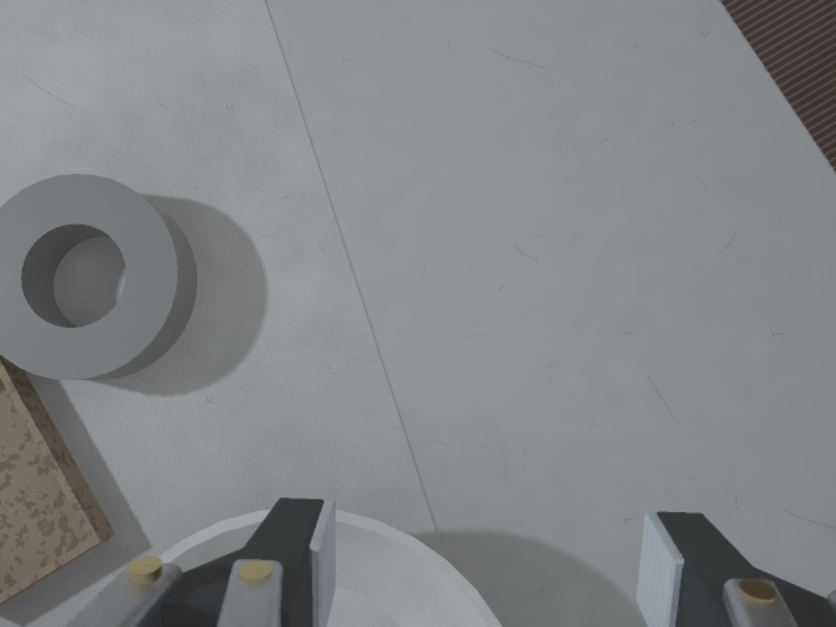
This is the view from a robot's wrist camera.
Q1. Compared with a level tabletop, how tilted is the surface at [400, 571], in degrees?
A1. approximately 50 degrees

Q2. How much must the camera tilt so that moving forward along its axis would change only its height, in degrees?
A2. approximately 6 degrees

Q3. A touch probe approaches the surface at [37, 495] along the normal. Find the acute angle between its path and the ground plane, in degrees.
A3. approximately 90 degrees

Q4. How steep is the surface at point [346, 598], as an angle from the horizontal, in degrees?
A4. approximately 0 degrees

